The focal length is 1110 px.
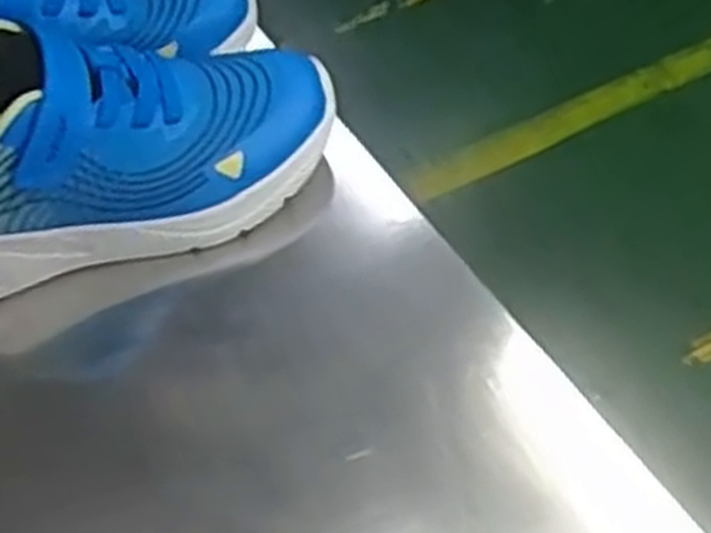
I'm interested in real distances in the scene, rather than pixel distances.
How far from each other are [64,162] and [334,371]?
14.1 cm

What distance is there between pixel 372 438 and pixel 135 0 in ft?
0.833

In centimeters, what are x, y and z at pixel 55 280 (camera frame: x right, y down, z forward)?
(-13.6, 0.7, 49.3)

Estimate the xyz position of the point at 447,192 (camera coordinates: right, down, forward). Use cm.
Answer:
(4.5, -3.7, 56.2)

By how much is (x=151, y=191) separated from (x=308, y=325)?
0.297 feet

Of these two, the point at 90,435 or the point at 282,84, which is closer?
the point at 90,435

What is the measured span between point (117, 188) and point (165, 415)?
100 millimetres

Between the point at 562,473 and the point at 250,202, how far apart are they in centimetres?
18.0

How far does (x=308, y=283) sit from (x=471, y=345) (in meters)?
0.081

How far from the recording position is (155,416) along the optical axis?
450 millimetres

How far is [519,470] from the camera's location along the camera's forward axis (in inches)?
16.83

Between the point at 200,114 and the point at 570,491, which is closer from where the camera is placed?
the point at 570,491

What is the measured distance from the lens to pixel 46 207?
462 mm

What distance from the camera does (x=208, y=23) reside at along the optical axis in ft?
1.827

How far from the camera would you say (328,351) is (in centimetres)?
46.5

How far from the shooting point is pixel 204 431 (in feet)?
1.467

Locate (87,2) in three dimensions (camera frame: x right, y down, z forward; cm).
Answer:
(-12.7, -12.6, 52.0)

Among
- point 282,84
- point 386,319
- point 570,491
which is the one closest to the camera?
point 570,491

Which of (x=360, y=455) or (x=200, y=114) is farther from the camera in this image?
(x=200, y=114)

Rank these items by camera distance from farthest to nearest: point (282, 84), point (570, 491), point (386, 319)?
point (282, 84) > point (386, 319) > point (570, 491)

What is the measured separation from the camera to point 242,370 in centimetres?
46.5

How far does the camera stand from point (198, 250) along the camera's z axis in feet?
1.662

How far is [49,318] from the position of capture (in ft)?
1.673
